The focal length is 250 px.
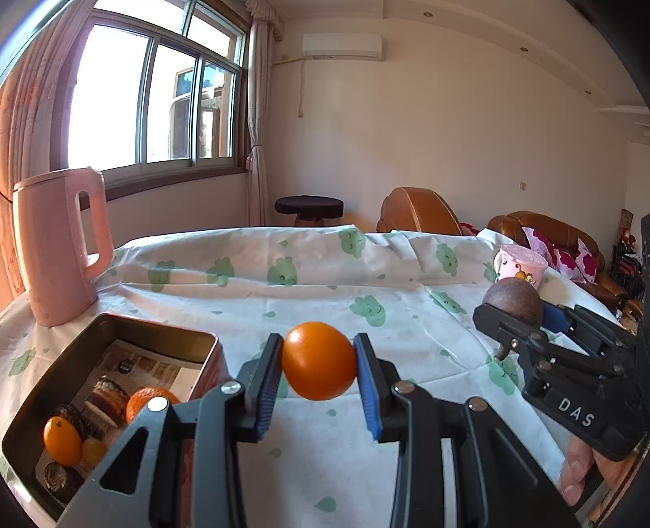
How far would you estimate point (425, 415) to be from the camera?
2.41 inches

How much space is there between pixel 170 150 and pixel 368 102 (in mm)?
1826

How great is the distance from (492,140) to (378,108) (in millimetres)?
1247

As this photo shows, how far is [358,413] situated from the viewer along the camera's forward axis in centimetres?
17.2

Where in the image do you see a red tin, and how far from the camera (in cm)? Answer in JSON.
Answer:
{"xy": [205, 337], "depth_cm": 18.3}

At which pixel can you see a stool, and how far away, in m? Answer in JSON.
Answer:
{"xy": [309, 207], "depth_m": 1.947}

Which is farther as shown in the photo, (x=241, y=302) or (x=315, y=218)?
(x=315, y=218)

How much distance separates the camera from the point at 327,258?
14.76 inches

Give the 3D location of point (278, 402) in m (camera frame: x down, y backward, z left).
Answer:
(0.099, -0.178, 0.031)

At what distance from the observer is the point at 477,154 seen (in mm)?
1906

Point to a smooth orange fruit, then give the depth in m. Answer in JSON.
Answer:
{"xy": [319, 360], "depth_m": 0.100}

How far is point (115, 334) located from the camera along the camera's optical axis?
19.3 centimetres

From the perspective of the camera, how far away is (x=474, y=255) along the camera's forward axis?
1.358 feet

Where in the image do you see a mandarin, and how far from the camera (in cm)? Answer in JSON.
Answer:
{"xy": [137, 403], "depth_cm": 11.8}

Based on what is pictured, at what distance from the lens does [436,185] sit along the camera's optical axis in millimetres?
2147

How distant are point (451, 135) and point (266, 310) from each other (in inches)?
100.99

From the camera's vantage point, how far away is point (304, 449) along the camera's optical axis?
0.466 ft

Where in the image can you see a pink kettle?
(61,248)

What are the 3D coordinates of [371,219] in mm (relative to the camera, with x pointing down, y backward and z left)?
(-593, -2419, -541)

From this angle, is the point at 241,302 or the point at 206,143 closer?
the point at 241,302

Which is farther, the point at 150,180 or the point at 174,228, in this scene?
the point at 174,228

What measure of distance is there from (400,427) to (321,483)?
0.340ft
